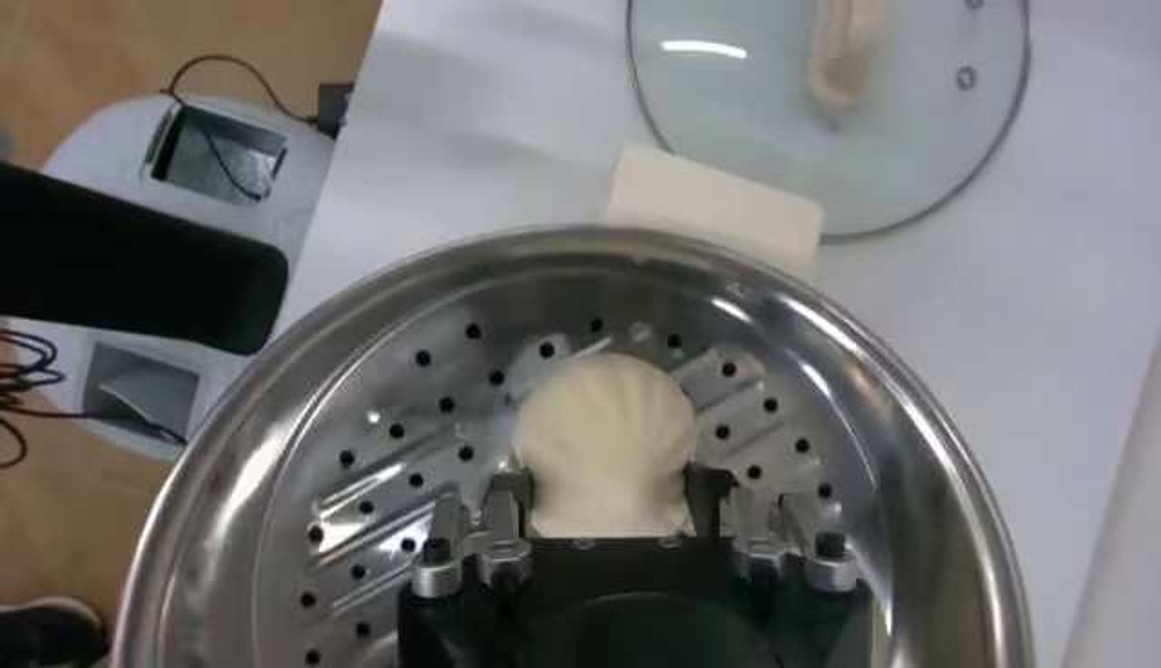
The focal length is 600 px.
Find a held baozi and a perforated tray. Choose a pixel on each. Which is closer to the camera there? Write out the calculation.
Held baozi: at (604, 442), depth ≈ 21.9 cm
Perforated tray: at (400, 472), depth ≈ 25.8 cm
Compare the depths: 21.9 < 25.8
Answer: held baozi
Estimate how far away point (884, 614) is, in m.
0.244
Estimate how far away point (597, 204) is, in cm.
41.0
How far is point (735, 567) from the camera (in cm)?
15.1
